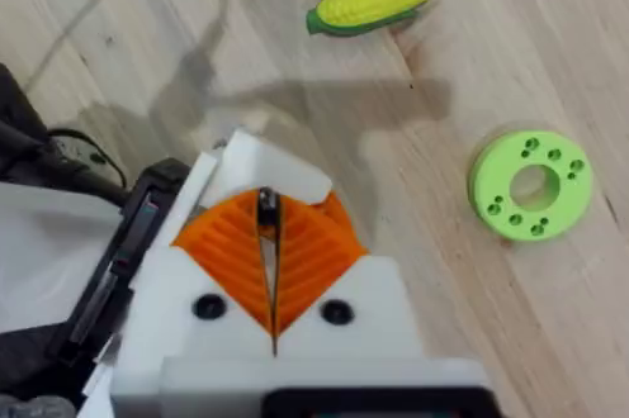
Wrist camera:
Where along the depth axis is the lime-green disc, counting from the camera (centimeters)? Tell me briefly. Around 36.8 cm.
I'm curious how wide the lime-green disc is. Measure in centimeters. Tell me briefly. Just about 9.1 cm.
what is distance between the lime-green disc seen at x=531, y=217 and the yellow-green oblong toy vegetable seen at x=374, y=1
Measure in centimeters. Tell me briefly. My estimate is 20.9 cm.
